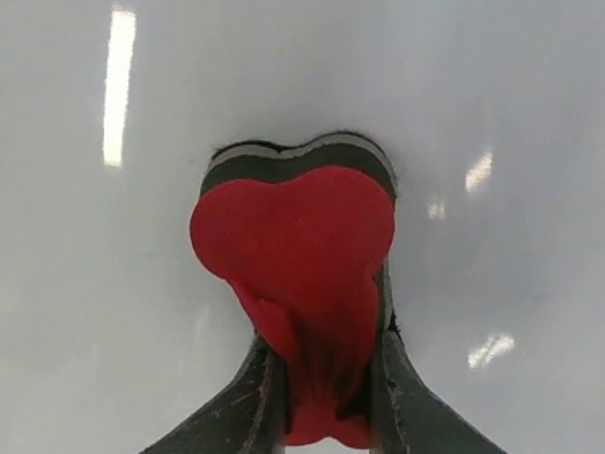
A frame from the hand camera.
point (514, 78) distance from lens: 135 mm.
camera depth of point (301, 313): 122 mm.
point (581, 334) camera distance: 166 mm.
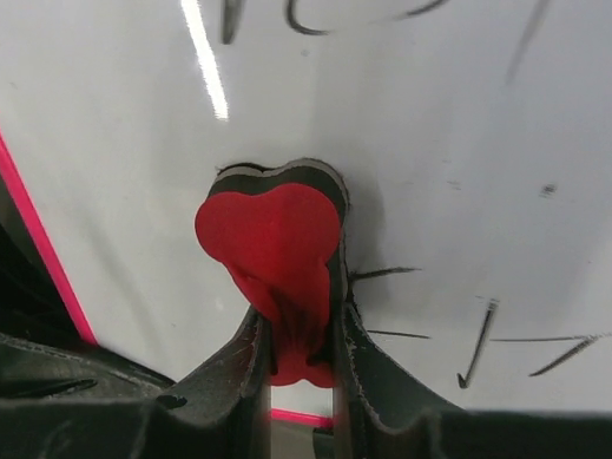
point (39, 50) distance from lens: 128 mm.
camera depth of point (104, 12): 119 mm.
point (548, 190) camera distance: 118 mm.
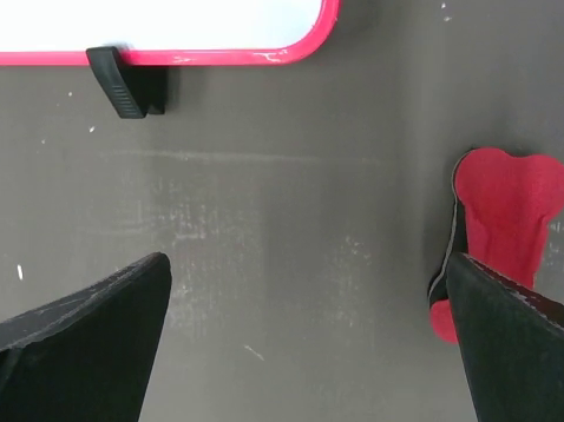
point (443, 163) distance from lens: 179 mm.
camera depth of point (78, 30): 186 mm.
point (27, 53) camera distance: 198 mm.
